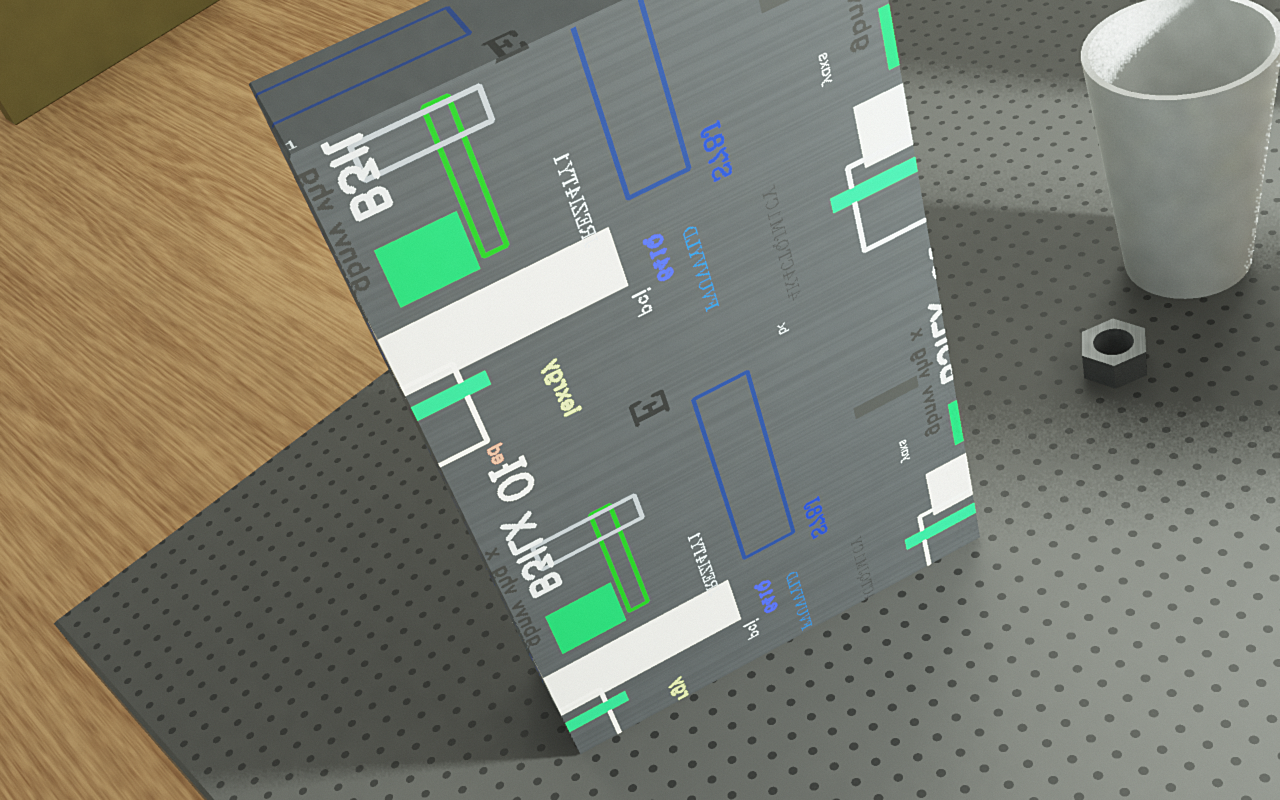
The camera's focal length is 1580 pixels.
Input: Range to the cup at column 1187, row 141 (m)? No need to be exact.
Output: Roughly 0.63 metres.
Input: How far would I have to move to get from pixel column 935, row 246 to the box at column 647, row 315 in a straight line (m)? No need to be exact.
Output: Roughly 0.31 metres.
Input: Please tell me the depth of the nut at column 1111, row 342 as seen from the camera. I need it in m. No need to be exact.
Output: Roughly 0.68 metres.
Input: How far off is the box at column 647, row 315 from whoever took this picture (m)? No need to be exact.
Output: Roughly 0.50 metres.
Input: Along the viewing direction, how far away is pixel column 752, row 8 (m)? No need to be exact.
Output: Roughly 0.45 metres.
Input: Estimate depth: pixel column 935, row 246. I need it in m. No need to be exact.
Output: Roughly 0.76 metres.
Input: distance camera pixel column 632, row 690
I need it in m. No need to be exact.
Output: Roughly 0.59 metres.
